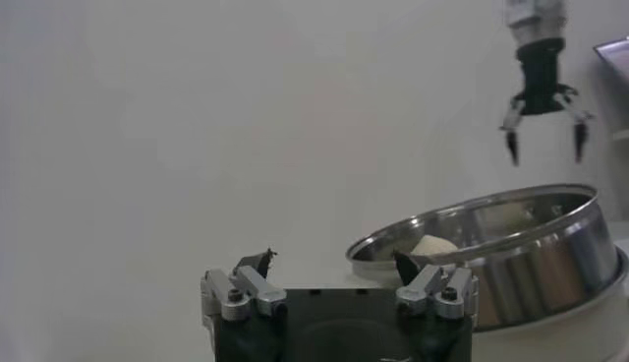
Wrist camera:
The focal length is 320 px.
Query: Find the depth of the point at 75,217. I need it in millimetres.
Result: 632 millimetres
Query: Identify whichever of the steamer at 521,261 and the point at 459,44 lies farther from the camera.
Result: the point at 459,44
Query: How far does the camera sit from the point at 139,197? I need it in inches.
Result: 25.8 inches
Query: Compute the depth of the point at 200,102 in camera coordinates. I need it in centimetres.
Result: 68.6 centimetres
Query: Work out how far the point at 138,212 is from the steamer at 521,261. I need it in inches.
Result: 25.9 inches
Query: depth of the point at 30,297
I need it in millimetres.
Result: 616 millimetres
